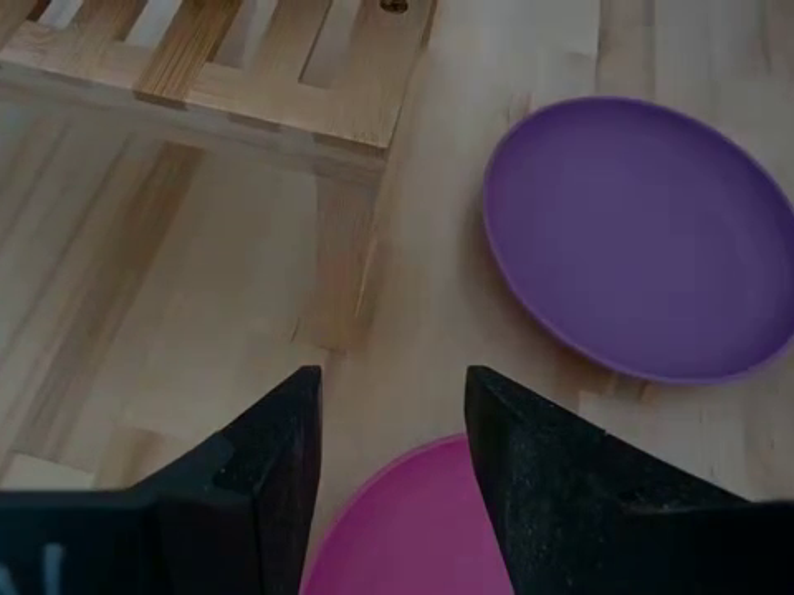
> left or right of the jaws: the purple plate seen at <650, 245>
The answer is right.
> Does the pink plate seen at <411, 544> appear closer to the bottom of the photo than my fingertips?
Yes.
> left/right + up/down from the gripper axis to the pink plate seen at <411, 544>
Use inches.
The sideways and vertical offset from the gripper's axis to the pink plate seen at <411, 544> is 0.7 in right and 5.6 in down.
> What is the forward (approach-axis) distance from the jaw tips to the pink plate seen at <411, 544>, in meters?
Something like 0.105 m.
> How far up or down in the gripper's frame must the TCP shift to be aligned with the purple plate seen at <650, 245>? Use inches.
In the gripper frame, the vertical correction needed to align with the purple plate seen at <650, 245> is 1.0 in down.
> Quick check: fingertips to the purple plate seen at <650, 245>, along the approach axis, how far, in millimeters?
About 233 mm, forward only.
